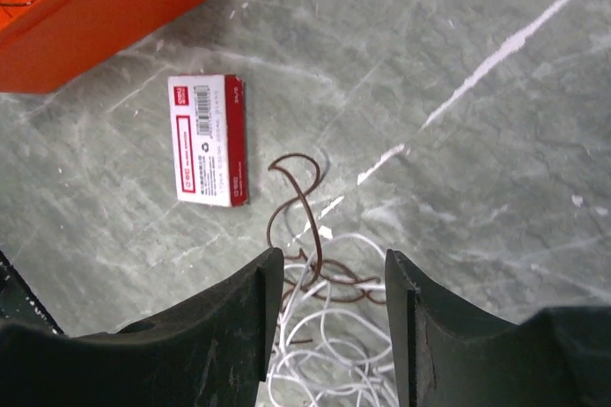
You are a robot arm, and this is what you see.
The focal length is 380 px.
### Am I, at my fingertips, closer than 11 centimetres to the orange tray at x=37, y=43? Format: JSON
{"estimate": false}

